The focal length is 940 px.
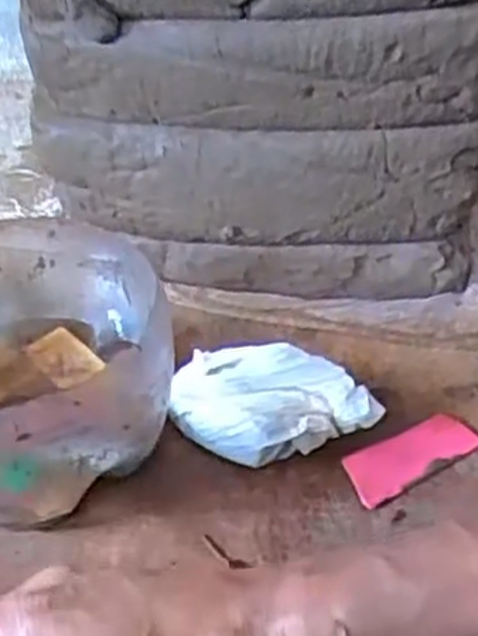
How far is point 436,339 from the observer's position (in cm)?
81.0

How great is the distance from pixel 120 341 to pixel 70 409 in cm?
19.9

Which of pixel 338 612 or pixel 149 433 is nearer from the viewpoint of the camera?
pixel 338 612

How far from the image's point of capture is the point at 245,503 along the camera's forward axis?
66.5cm

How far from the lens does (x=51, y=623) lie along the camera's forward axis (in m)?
0.32

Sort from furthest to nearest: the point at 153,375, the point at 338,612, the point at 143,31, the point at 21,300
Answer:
the point at 21,300
the point at 143,31
the point at 153,375
the point at 338,612

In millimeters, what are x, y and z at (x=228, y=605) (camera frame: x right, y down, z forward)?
(-4, 103, 332)

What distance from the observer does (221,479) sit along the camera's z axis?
0.69 metres

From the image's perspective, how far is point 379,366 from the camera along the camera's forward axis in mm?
786

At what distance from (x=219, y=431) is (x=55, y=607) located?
35.4cm

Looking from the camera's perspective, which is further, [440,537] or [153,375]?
[153,375]

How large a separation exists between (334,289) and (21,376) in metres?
0.29

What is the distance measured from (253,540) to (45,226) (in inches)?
11.72

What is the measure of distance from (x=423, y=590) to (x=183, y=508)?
0.35m

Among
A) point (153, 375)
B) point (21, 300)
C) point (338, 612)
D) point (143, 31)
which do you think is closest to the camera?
point (338, 612)

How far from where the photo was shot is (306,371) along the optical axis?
0.69 metres

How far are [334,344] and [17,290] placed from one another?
27.4 centimetres

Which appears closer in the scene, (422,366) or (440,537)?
(440,537)

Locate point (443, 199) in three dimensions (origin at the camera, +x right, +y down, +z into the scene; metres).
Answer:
(0.169, -0.097, 0.788)

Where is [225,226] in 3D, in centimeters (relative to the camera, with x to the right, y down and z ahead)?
(-1.2, -7.9, 81.9)

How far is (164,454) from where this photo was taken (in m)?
0.71

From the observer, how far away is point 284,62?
0.71 m

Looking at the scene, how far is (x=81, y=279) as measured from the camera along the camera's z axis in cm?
77.6
